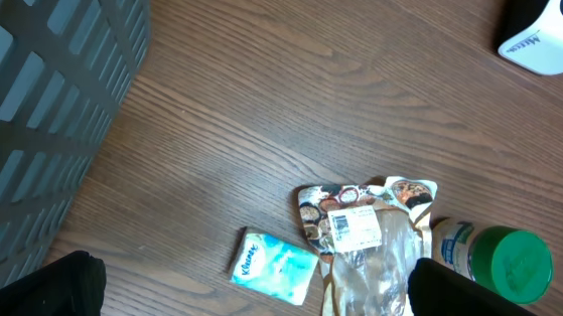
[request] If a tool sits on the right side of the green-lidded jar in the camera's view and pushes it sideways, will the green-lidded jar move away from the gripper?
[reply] no
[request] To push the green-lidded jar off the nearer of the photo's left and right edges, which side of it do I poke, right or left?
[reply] left
